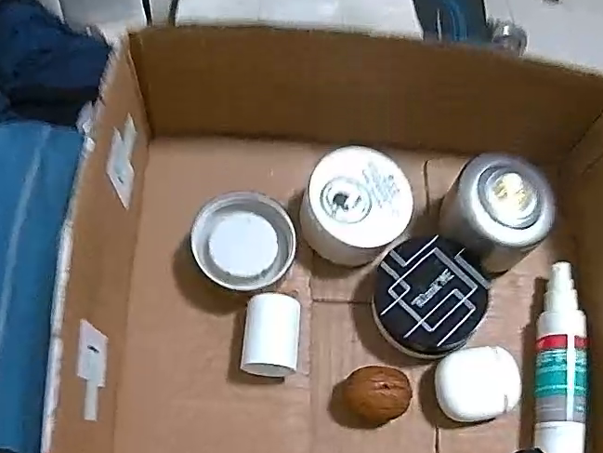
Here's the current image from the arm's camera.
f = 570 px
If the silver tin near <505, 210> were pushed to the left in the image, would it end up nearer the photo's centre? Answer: yes
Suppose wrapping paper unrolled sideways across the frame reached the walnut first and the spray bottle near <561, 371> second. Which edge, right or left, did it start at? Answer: left
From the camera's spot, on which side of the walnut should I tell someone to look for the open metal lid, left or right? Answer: left
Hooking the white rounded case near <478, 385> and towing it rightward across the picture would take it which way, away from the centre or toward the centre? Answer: away from the centre
